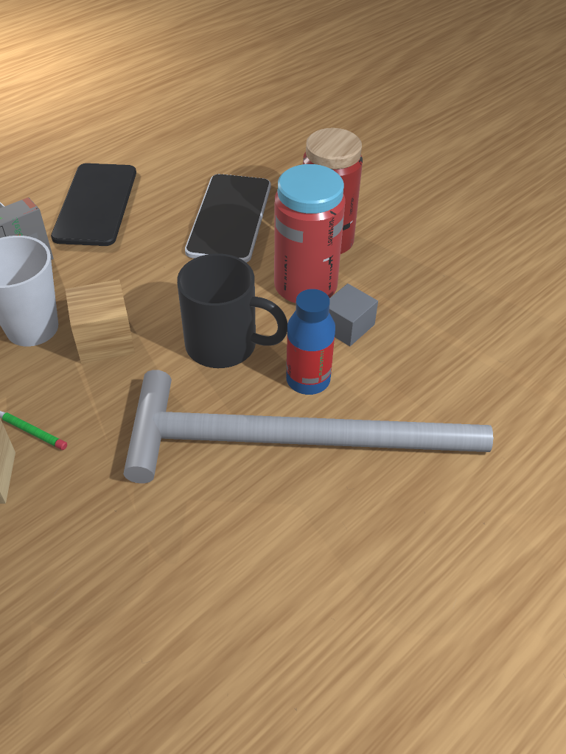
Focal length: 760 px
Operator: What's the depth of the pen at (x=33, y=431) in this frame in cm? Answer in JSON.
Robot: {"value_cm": 69.3}
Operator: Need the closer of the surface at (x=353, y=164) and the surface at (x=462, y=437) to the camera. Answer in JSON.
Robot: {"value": "surface at (x=462, y=437)"}
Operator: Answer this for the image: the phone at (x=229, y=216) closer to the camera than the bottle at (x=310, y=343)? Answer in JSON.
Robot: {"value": false}
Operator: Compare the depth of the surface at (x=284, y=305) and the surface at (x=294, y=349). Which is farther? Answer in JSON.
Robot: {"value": "surface at (x=284, y=305)"}
